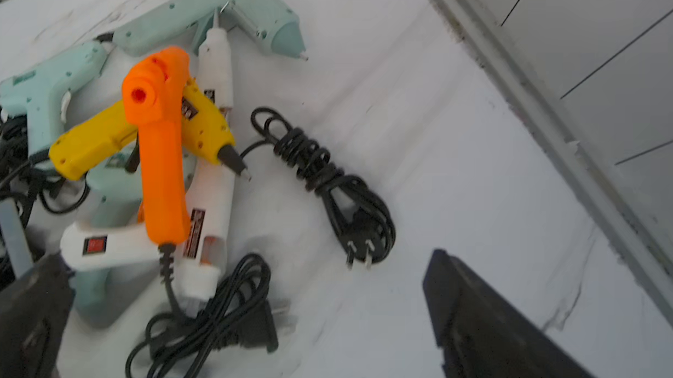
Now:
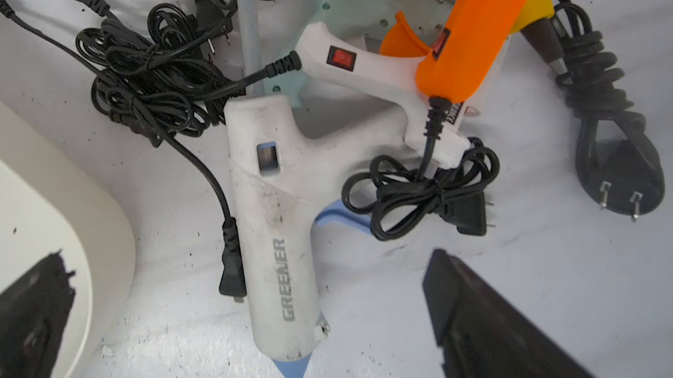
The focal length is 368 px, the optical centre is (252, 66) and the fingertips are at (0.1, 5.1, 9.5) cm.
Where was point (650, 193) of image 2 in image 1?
[385, 234]
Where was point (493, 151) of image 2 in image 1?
[264, 260]
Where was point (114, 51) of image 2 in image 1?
out of view
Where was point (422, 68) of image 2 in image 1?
[147, 226]
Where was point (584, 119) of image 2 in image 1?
[322, 196]
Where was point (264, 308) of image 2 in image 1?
out of view
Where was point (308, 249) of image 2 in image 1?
out of view
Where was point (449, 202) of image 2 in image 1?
[235, 329]
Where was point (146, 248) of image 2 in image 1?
out of view
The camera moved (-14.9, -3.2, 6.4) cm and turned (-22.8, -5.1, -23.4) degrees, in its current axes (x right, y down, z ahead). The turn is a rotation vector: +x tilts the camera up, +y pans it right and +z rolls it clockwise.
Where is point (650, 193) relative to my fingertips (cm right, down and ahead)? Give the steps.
In image 1: (385, 234)
Lens distortion: small
Without the rotation = (385, 234) rotated by (22.8, 5.1, 23.4) degrees = (361, 124)
Shift in x = 361 - 650 = -289 px
Pixels from centre = 361 - 252 = 109 px
Depth = (focal length * move right - pixels from centre * move ahead) / shift = (368 * (-14.9) - 109 * 6.4) / (-289) = (-5483.2 - 697.6) / (-289) = -6180.8 / (-289) = 21.4 cm
Right of the camera ~ 23.3 cm
Down from the camera ~ 6.9 cm
Offset = (right, down, depth) - fingertips = (23.3, 6.9, 21.4) - (0.1, 5.1, 9.5) = (23.2, 1.8, 11.9) cm
Would closing now pinch that exact spot? no
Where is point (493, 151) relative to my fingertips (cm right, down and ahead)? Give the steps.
In image 1: (264, 260)
Lens distortion: small
Without the rotation = (264, 260) rotated by (22.8, 5.1, 23.4) degrees = (252, 98)
Shift in x = 252 - 493 = -241 px
Pixels from centre = 252 - 252 = 0 px
Depth = (focal length * move right - pixels from centre * move ahead) / shift = (368 * (-14.9) - 0 * 6.4) / (-241) = (-5483.2 - 0) / (-241) = -5483.2 / (-241) = 22.8 cm
Right of the camera ~ 15.0 cm
Down from the camera ~ 4.9 cm
Offset = (right, down, depth) - fingertips = (15.0, 4.9, 22.8) - (0.1, 5.1, 9.5) = (14.9, -0.2, 13.3) cm
Would closing now pinch that exact spot? no
